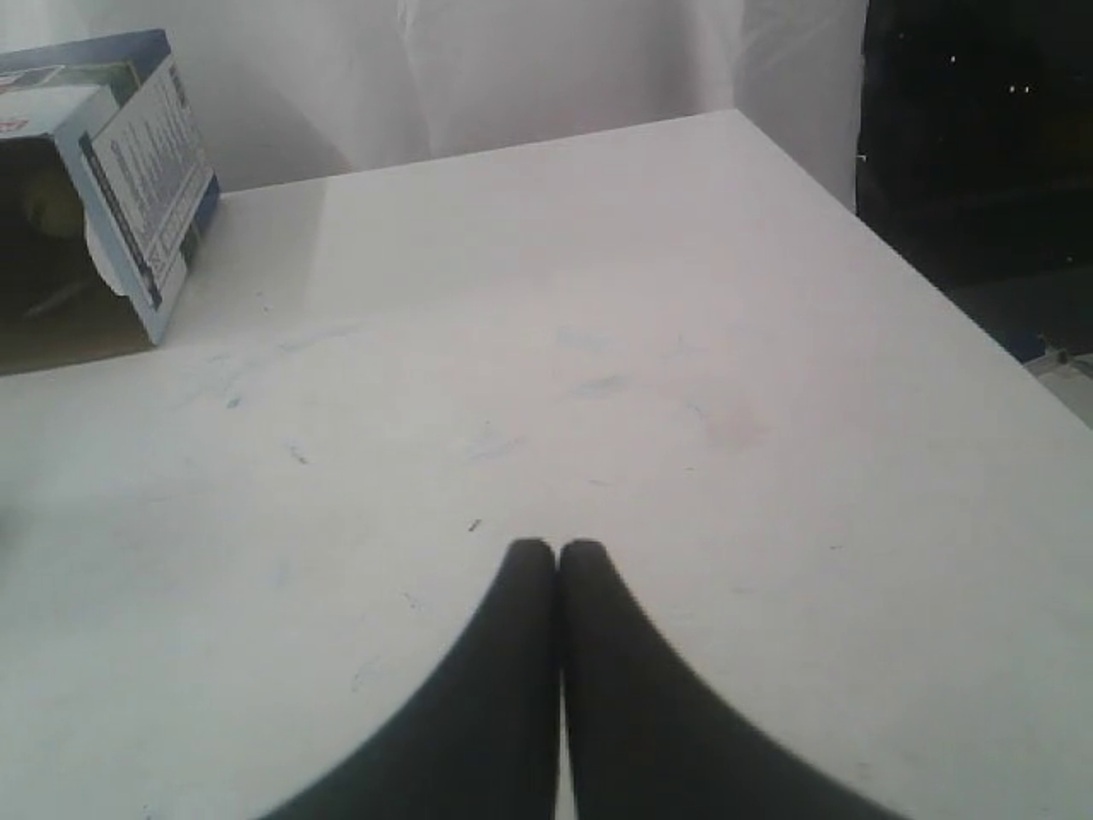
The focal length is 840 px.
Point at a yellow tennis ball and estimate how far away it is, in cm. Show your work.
Location: (52, 204)
Edges: (52, 166), (52, 236)
Size in the image = 236 − 166 = 70 px
True size ≈ 3.9 cm
Depth = focal length × true size ÷ size in the image = 840 × 3.9 ÷ 70 = 46.8 cm
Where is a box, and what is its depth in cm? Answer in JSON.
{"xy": [108, 180], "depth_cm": 47.7}
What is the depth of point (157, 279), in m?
0.51
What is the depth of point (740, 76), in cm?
75.1
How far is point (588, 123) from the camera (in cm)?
75.4
